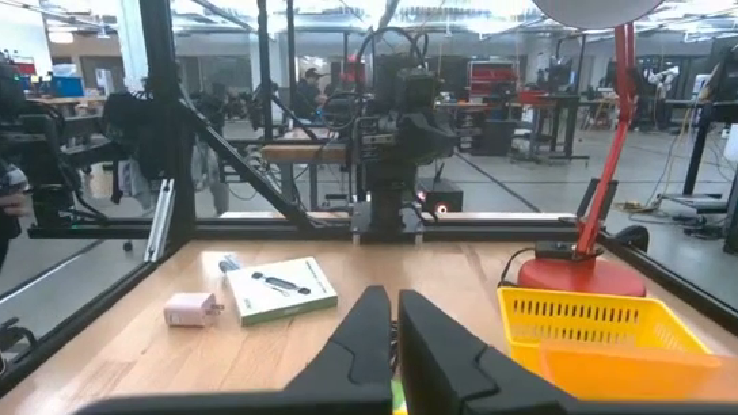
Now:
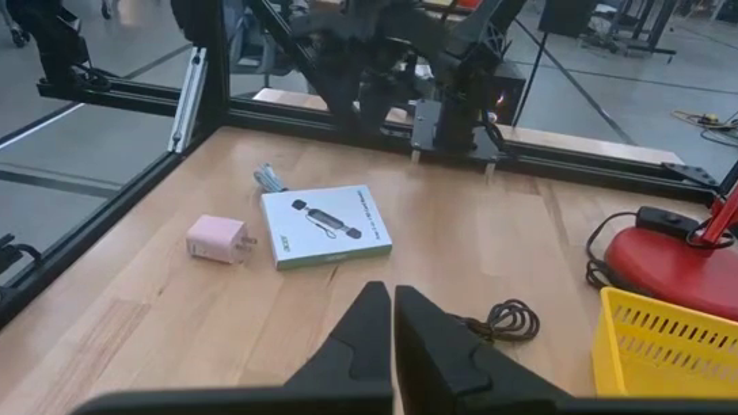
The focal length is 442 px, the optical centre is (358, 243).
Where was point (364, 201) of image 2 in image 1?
[311, 267]
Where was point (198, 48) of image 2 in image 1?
[167, 179]
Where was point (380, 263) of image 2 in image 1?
[329, 311]
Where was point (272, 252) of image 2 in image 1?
[237, 314]
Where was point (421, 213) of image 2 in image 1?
[362, 276]
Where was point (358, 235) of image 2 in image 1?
[308, 292]
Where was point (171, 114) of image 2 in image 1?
[146, 236]
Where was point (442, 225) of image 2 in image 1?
[381, 282]
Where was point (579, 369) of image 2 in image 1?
hidden
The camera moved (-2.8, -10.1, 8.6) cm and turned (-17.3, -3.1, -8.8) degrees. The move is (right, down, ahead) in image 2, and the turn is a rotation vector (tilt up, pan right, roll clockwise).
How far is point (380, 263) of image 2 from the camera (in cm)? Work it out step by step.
Same point in image 1: (329, 311)
Lens distortion: small
Without the rotation = (329, 311) rotated by (17.3, 3.1, 8.8) degrees = (353, 174)
Shift in y = 174 − 263 = -89 px
Pixels from centre = 174 − 243 = -69 px
Depth = (focal length × move down − pixels from centre × move ahead) / shift = (442 × (-10.1) − (-69) × 8.6) / (-89) = (-4464.2 − (-593.4)) / (-89) = -3870.8 / (-89) = 43.5 cm
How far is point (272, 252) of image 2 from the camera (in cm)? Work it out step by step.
Same point in image 1: (237, 314)
Lens distortion: small
Without the rotation = (237, 314) rotated by (17.3, 3.1, 8.8) degrees = (263, 163)
Shift in y = 163 − 252 = -89 px
Pixels from centre = 163 − 243 = -80 px
Depth = (focal length × move down − pixels from centre × move ahead) / shift = (442 × (-10.1) − (-80) × 8.6) / (-89) = (-4464.2 − (-688)) / (-89) = -3776.2 / (-89) = 42.4 cm
